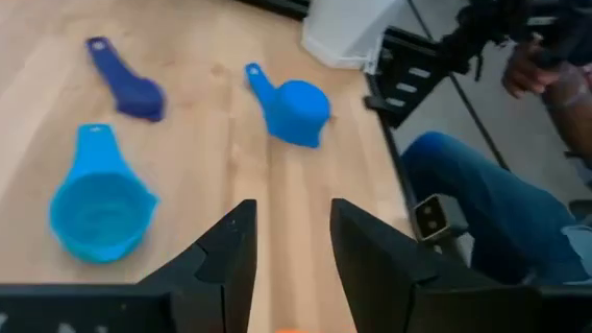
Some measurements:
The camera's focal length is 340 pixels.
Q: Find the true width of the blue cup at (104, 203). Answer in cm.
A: around 7.2 cm
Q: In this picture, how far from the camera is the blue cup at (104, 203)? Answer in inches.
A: around 11.4 in
